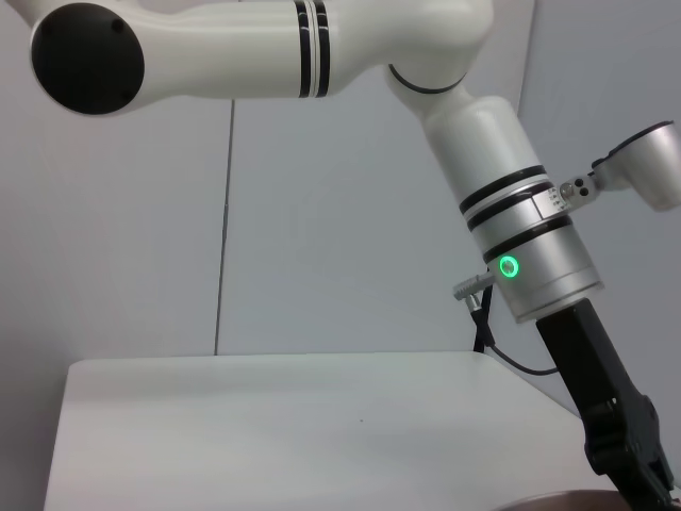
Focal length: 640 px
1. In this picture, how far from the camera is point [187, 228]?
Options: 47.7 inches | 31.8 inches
31.8 inches
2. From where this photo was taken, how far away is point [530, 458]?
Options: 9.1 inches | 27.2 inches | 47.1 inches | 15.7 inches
27.2 inches
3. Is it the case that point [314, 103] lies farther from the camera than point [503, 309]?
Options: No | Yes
No
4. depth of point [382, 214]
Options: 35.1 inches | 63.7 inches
35.1 inches
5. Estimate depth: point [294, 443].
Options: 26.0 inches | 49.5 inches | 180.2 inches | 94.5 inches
26.0 inches
